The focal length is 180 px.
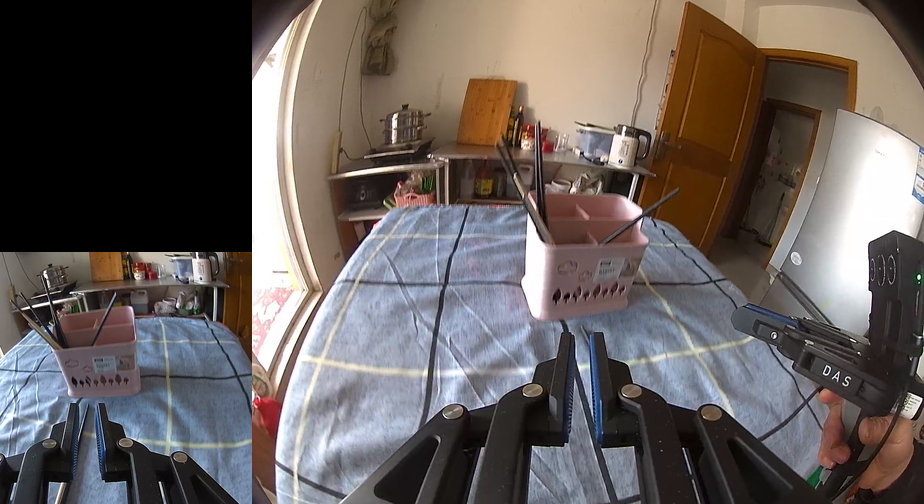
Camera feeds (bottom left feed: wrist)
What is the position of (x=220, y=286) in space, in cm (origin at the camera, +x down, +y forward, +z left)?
(-59.2, 98.3, -70.0)

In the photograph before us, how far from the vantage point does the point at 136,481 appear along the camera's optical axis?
59 mm

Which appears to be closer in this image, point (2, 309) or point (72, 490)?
point (72, 490)

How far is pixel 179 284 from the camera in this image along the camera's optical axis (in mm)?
1058

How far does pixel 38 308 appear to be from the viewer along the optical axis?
1.423 metres

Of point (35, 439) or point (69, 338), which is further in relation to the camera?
point (69, 338)

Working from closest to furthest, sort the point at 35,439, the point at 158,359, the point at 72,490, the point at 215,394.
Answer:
the point at 72,490, the point at 35,439, the point at 215,394, the point at 158,359

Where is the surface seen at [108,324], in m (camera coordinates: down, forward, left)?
(-0.107, 0.341, 0.034)

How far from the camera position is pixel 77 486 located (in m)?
0.203

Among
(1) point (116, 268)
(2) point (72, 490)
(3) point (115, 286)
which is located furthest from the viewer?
(1) point (116, 268)

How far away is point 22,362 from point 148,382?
375 mm

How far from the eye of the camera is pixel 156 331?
53.0 centimetres

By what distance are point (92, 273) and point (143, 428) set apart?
1.603 m

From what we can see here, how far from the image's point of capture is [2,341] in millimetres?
1282

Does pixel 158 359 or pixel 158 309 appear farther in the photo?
pixel 158 309

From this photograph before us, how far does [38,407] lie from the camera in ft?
1.048

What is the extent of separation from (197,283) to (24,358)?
3.803 ft

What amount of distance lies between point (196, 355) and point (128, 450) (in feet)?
1.265

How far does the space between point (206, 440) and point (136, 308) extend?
1.472 metres

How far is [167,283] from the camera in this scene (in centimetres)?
110.0

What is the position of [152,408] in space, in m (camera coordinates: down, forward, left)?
(0.052, 0.301, -0.047)

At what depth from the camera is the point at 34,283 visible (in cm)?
151.0

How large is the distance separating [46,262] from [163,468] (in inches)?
78.47
